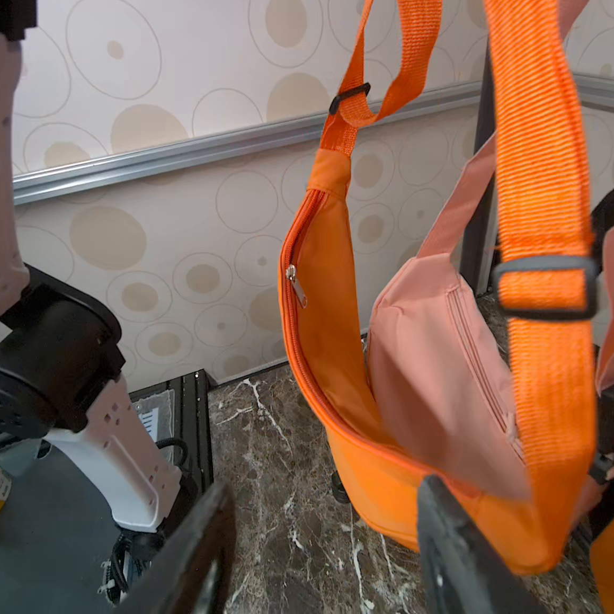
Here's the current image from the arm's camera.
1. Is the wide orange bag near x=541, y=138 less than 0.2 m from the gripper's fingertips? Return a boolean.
True
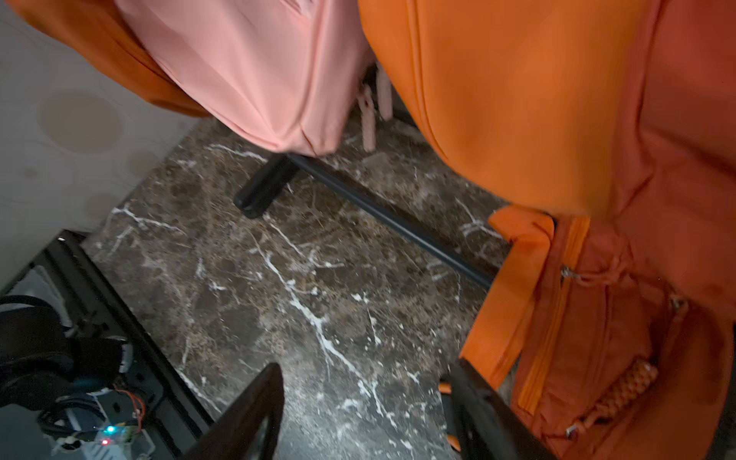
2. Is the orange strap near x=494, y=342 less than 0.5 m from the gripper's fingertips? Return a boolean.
True
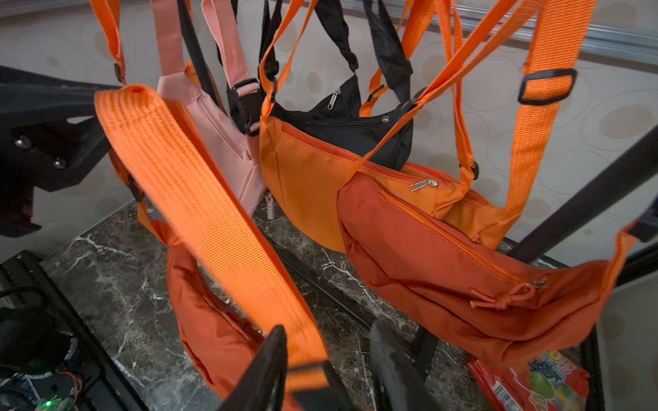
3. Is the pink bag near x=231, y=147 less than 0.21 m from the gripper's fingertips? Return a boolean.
False
